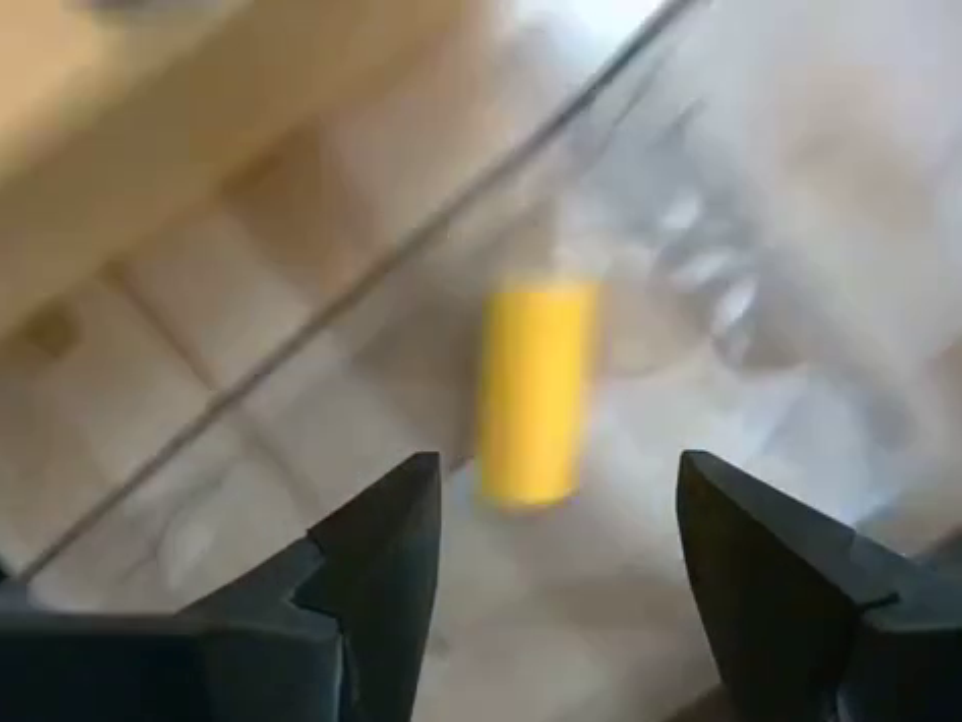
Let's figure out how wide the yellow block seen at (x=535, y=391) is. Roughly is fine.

0.04 m

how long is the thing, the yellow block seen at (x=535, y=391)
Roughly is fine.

0.08 m

